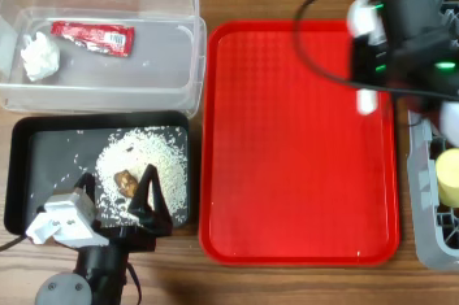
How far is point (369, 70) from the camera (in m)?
0.727
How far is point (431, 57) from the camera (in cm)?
60.6
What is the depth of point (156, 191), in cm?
72.8
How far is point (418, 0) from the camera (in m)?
0.586
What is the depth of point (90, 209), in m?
0.766
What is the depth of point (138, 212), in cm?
67.5
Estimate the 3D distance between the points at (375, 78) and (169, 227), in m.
0.310
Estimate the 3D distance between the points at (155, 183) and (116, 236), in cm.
8.7
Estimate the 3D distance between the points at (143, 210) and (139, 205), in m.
0.009
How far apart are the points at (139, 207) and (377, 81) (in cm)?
32.3
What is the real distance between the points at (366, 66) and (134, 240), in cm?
34.4
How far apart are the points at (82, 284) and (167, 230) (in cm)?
13.9
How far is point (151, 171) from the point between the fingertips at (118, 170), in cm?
5.4
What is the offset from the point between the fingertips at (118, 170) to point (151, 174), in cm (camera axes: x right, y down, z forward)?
4.7, 0.4, -2.8
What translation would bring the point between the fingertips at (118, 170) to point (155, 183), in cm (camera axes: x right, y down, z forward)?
5.1, 1.5, -2.3
